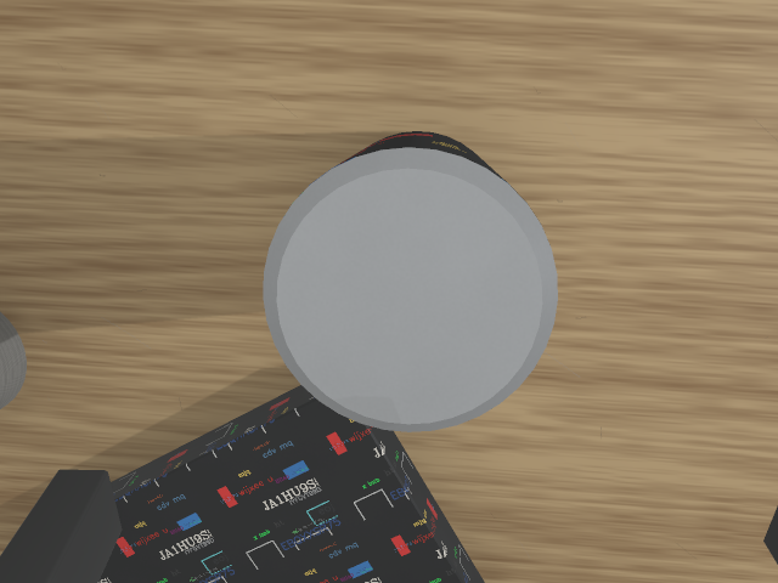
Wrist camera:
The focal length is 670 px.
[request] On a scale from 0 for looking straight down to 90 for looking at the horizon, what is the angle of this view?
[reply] roughly 15°
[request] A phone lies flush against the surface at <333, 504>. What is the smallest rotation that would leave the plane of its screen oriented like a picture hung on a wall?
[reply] roughly 90°
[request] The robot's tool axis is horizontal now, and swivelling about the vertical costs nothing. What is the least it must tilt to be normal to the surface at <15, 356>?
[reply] roughly 0°
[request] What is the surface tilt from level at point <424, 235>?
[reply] roughly 0°
